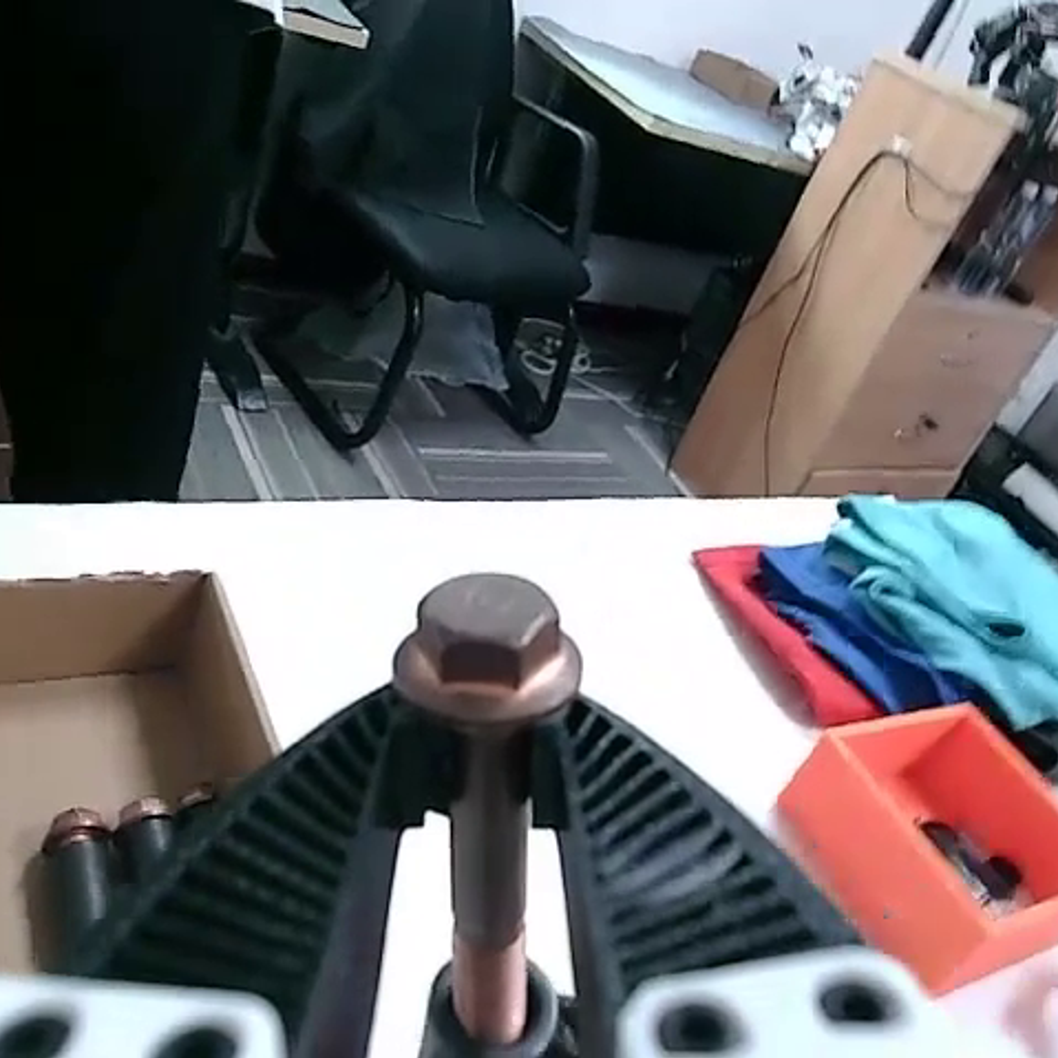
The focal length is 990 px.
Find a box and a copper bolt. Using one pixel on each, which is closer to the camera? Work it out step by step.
Box: at (930, 926), depth ≈ 39.0 cm
Copper bolt: at (489, 663), depth ≈ 10.9 cm
Comparison: 10.9 < 39.0
Closer to the camera: copper bolt
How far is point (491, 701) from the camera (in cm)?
11.1
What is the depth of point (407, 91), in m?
1.73
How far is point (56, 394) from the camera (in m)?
0.83
